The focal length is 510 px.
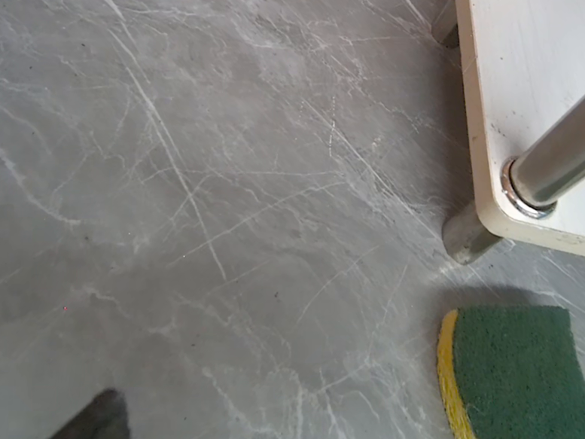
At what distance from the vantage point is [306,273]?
256 millimetres

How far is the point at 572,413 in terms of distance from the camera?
0.762 feet

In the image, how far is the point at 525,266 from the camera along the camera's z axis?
0.950 feet

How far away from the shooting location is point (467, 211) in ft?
0.857

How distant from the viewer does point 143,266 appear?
240 mm

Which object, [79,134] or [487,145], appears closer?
[487,145]

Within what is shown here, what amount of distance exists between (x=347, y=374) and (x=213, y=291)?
0.070 meters

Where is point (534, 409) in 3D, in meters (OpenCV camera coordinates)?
(0.110, 0.079, 0.229)

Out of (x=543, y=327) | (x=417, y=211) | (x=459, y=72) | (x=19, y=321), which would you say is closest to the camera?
(x=19, y=321)

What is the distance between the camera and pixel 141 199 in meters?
0.252

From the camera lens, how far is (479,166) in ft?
0.769

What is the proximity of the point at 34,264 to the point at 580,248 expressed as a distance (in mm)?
241

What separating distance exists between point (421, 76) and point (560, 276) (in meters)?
0.150

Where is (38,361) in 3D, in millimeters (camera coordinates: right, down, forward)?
(-92, 47, 219)

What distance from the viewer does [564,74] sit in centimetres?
27.1

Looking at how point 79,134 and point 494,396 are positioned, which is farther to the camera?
point 79,134

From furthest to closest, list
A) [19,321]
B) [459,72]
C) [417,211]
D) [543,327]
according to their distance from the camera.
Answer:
1. [459,72]
2. [417,211]
3. [543,327]
4. [19,321]

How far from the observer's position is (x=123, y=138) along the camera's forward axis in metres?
0.261

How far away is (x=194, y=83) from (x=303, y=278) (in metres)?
0.116

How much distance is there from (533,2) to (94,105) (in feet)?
0.865

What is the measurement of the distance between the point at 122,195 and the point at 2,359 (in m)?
0.072

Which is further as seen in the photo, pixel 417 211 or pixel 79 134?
pixel 417 211

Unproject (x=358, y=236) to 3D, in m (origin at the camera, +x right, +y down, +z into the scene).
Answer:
(0.036, 0.007, 0.271)
